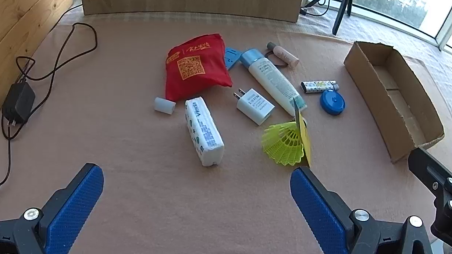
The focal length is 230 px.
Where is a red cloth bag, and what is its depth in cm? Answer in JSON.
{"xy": [195, 65], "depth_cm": 33.3}
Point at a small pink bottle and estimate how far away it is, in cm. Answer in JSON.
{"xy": [288, 58], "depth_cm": 39.6}
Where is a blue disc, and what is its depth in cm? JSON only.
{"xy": [331, 101], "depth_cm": 34.2}
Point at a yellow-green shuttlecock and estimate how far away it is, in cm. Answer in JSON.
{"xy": [283, 146], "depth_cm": 28.6}
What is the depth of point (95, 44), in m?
0.432
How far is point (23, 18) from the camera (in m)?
0.364
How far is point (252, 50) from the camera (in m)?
0.388
